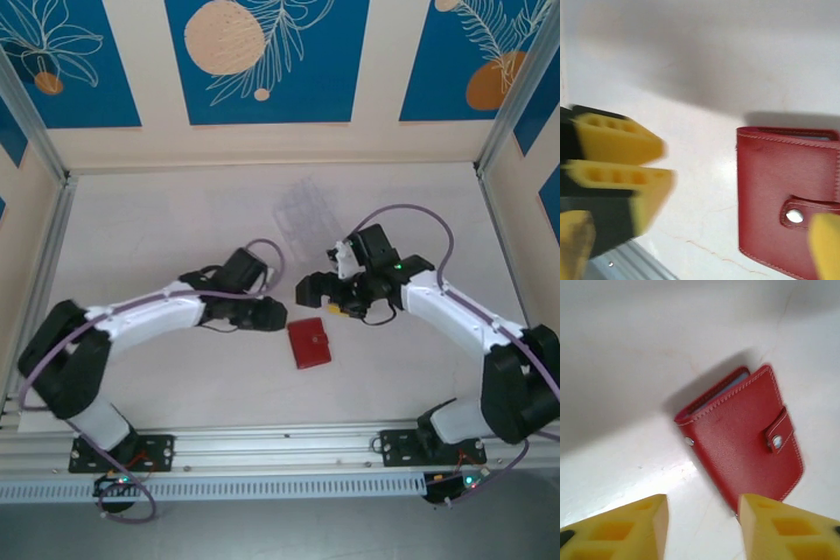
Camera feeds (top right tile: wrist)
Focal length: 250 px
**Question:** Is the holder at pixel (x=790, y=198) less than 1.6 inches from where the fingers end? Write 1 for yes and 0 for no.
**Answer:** 0

